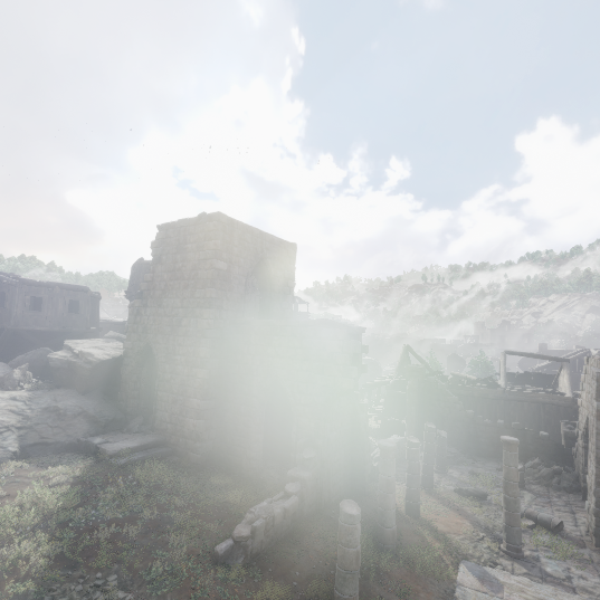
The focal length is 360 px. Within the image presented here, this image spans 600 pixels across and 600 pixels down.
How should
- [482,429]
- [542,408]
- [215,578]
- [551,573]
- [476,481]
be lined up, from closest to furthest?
[215,578] → [551,573] → [476,481] → [482,429] → [542,408]

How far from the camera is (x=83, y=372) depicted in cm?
1707

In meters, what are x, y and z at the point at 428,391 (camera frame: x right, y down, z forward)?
(9.46, 6.74, 26.17)

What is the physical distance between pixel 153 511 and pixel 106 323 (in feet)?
142

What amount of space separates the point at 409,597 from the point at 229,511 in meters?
5.63

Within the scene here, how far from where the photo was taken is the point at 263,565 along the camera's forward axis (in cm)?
956

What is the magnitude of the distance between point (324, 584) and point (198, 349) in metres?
9.19

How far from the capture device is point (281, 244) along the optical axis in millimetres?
19118

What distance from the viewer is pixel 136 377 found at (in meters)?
17.5

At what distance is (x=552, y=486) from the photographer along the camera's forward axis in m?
18.6

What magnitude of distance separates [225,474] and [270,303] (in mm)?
7907

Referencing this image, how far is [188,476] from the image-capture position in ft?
44.2

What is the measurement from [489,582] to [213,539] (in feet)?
27.1

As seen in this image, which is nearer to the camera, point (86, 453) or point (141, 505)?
point (141, 505)

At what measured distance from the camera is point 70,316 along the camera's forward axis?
25.3 meters

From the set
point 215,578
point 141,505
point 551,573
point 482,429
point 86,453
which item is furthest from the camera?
point 482,429

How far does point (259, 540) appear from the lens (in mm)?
9616

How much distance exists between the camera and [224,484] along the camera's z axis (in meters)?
13.3

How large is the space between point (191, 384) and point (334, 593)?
361 inches

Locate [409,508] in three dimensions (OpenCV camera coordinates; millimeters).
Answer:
(4347, 8272, 14214)

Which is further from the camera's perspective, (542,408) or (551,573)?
(542,408)

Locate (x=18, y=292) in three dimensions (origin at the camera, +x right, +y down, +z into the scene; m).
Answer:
(-17.46, -0.49, 22.68)

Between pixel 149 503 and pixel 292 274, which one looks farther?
pixel 292 274
